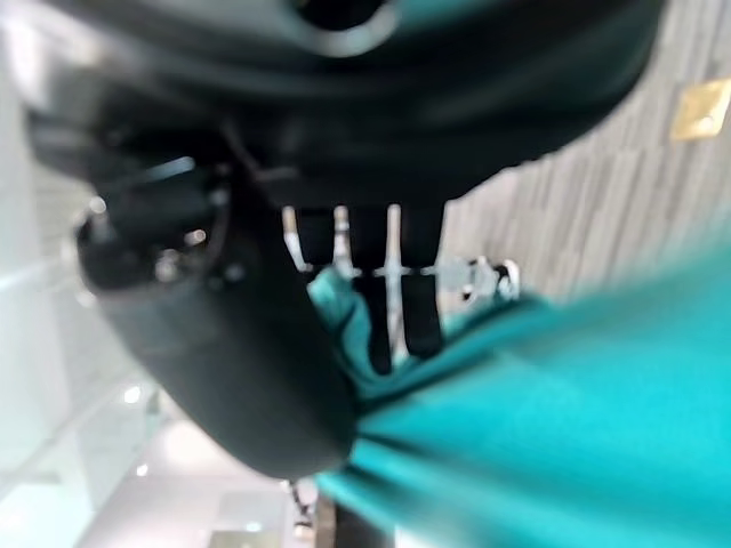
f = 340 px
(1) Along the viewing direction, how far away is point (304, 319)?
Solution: 67 mm
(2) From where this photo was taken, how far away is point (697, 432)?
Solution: 116 mm
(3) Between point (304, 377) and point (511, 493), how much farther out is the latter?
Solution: 49 mm
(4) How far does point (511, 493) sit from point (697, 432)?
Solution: 67 mm
